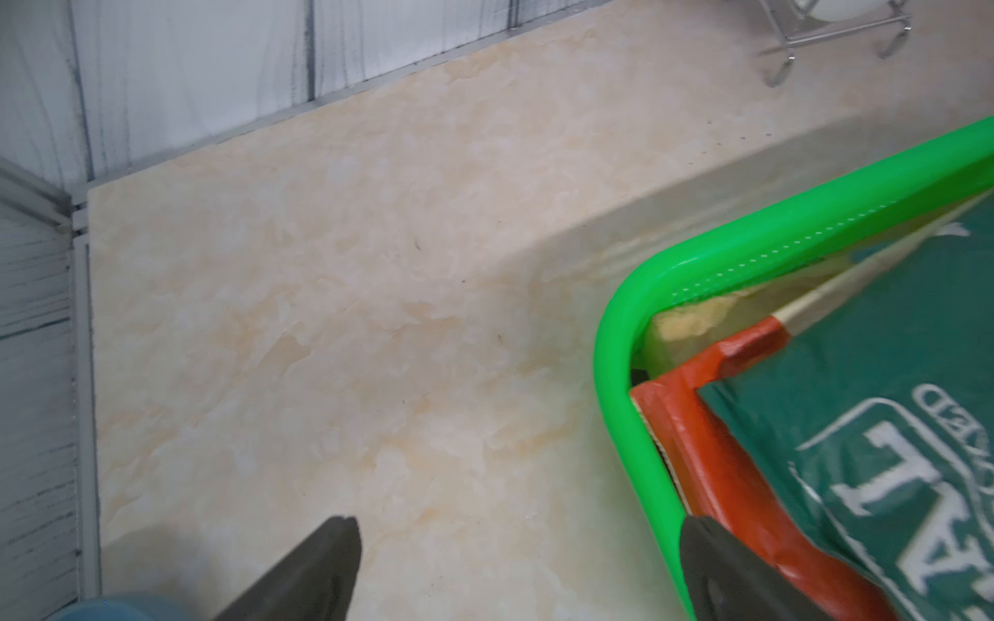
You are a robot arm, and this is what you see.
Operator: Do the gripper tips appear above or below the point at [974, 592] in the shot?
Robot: above
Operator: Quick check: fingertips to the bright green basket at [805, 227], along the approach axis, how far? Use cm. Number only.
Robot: 12.8
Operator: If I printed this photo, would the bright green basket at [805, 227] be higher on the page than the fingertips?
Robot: yes
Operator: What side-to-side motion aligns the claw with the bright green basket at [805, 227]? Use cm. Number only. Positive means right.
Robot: +16.1
